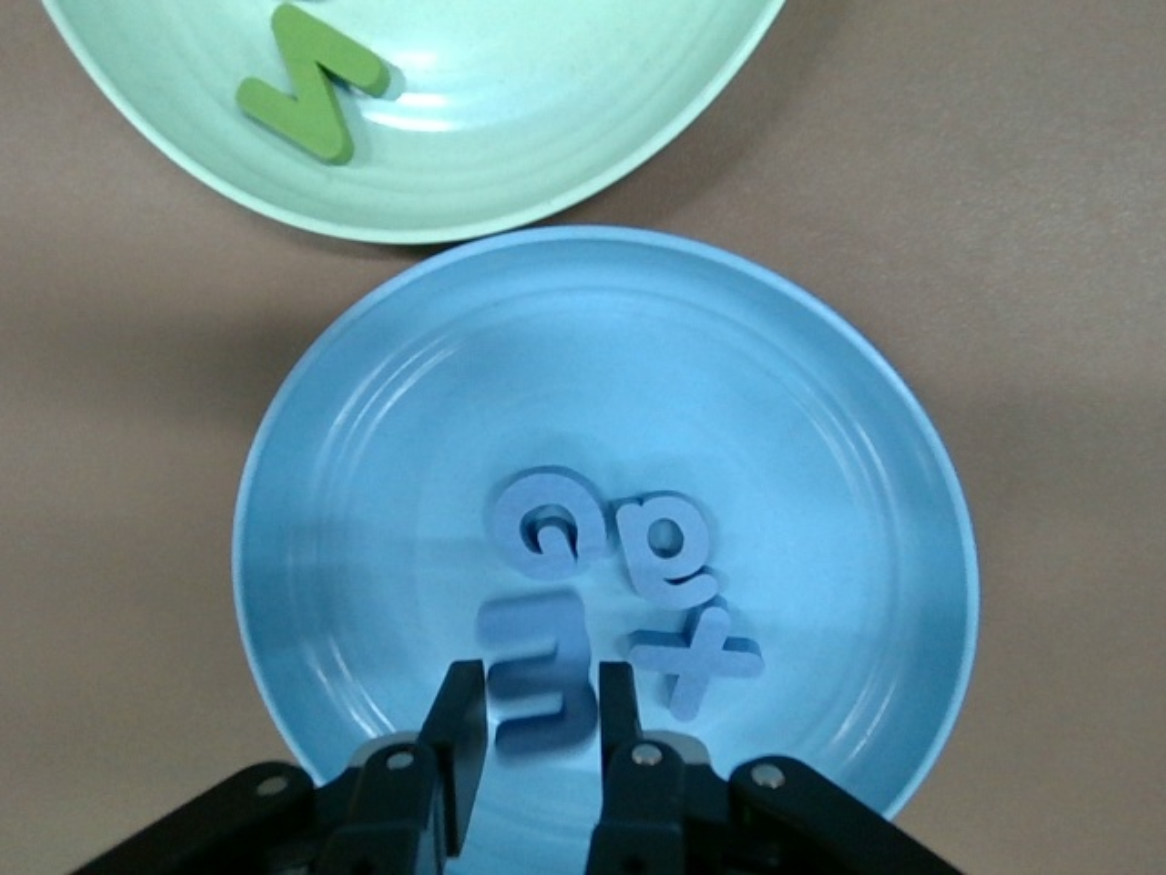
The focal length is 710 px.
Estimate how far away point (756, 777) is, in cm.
10.7
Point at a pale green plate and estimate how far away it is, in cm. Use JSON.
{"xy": [532, 101], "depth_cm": 18.2}
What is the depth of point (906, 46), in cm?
17.3
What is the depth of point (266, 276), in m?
0.21
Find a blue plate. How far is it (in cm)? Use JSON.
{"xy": [638, 365], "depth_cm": 19.1}
